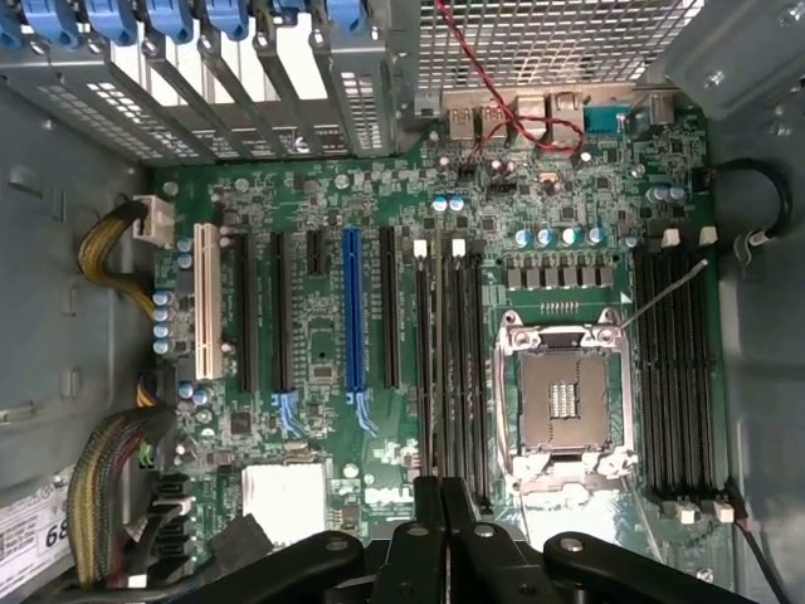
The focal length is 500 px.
(1) Ignore everything else; how wide is the CPU socket at [565, 397]?
Solution: I'd put it at 77 mm.
(2) Depth estimate for the CPU socket at [565, 397], please.
Solution: That's 279 mm.
